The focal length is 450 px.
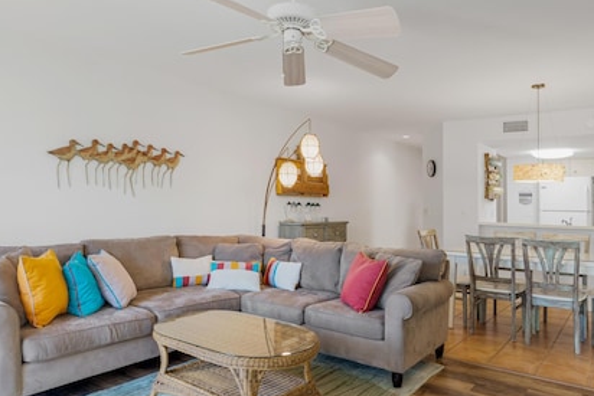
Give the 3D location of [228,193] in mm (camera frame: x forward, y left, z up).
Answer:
(5209, 776, 44)

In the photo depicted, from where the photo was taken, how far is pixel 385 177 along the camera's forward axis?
26.7 ft

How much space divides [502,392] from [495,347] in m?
0.92

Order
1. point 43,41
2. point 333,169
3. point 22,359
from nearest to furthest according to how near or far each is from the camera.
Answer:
1. point 22,359
2. point 43,41
3. point 333,169

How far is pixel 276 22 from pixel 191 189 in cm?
264

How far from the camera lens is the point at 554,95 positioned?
4.81 meters

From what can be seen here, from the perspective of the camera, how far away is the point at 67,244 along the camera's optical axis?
3.66 meters

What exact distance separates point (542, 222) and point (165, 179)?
6.16 metres

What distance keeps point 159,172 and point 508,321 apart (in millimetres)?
3864

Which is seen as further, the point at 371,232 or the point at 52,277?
the point at 371,232

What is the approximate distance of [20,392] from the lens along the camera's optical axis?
102 inches

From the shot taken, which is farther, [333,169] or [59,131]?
[333,169]

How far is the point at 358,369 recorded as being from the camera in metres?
3.27

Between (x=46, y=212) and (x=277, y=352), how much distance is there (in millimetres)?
2482

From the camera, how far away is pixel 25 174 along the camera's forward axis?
3.62m

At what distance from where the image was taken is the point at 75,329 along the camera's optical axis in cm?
282

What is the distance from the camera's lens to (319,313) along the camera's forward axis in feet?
10.8

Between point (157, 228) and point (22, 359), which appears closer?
point (22, 359)

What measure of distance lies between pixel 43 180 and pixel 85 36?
46.7 inches

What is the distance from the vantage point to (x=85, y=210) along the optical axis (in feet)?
13.0

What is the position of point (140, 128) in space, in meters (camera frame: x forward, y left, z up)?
(4.37, 1.47, 0.65)

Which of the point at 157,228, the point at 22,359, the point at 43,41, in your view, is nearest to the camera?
the point at 22,359

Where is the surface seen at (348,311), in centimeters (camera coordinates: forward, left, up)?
(319, -38, -83)
